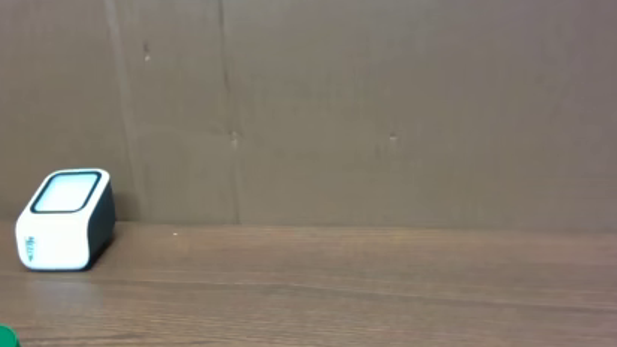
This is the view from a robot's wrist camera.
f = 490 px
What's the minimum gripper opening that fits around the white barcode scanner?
Just about 4.4 inches.

